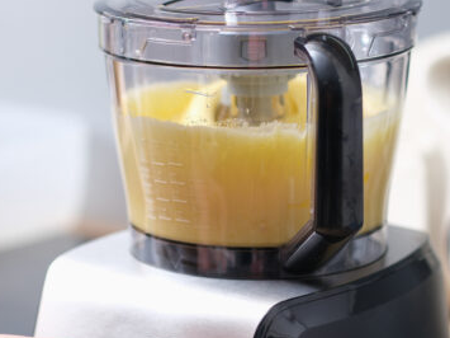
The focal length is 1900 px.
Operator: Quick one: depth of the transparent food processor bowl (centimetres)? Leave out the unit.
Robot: 114.0
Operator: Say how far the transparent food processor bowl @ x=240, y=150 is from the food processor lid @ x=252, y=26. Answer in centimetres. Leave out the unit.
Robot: 7.5
